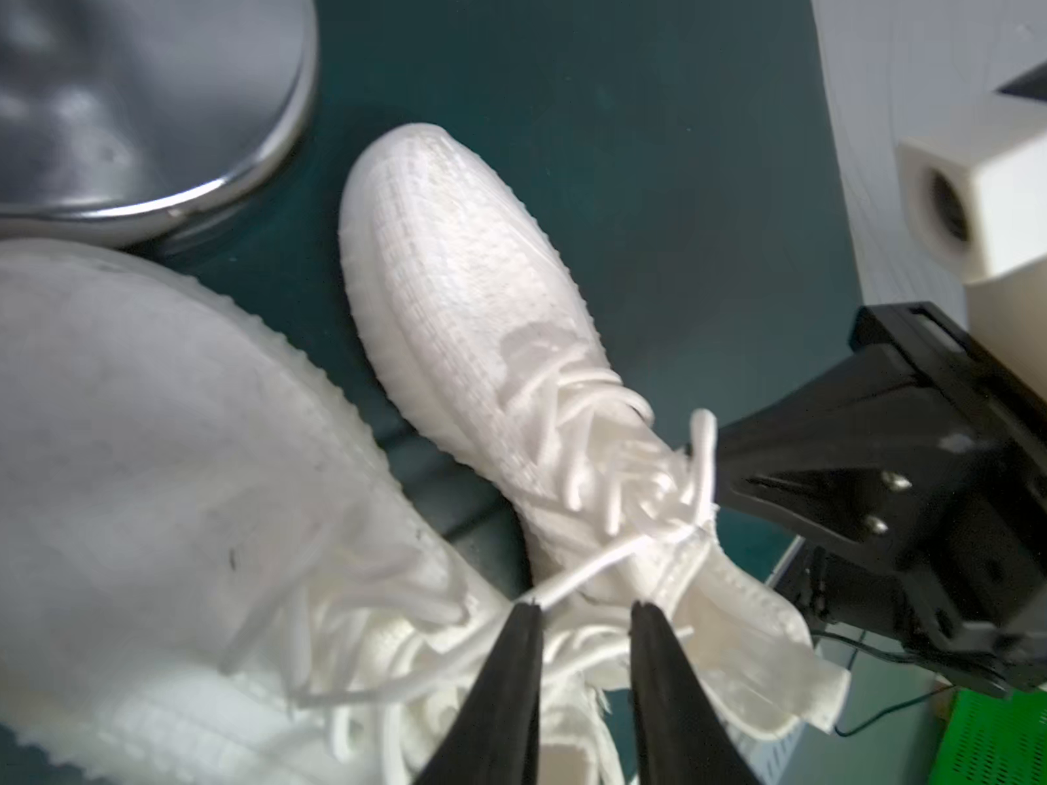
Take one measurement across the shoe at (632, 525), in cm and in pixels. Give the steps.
Actual size ≈ 22.7 cm
Opposite edges: (373, 144), (776, 737)
Size in pixels = sqrt((776 - 373)^2 + (737 - 144)^2) = 717 px
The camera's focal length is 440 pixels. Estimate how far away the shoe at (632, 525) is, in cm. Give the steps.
Depth = focal length * actual size / size in pixels = 440 * 22.7 / 717 = 13.9 cm
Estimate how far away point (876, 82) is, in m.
0.498
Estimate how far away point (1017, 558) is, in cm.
11.8
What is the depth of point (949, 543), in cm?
13.6
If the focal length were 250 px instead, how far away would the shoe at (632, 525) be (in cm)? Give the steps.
Depth = focal length * actual size / size in pixels = 250 * 22.7 / 717 = 7.9 cm
